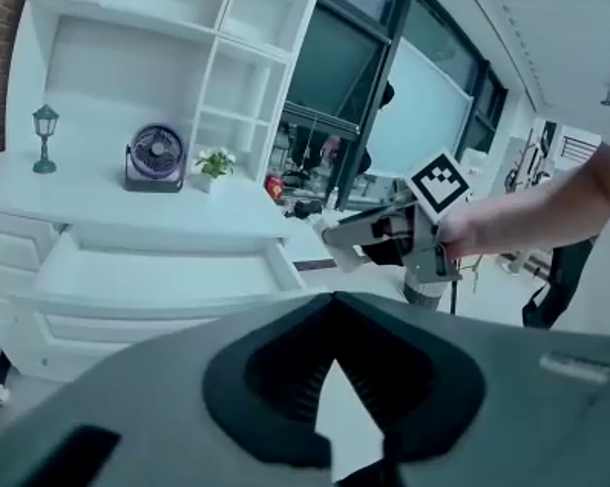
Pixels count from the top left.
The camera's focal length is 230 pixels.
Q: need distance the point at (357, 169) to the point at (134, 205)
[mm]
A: 1660 millimeters.
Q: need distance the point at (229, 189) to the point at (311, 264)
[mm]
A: 1118 millimeters.
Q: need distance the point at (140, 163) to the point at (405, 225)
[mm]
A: 654 millimeters.
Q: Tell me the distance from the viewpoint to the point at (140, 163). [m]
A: 0.530 meters.
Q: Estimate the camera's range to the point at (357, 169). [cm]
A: 182.1 centimeters.
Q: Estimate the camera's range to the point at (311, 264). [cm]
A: 180.0 centimeters.
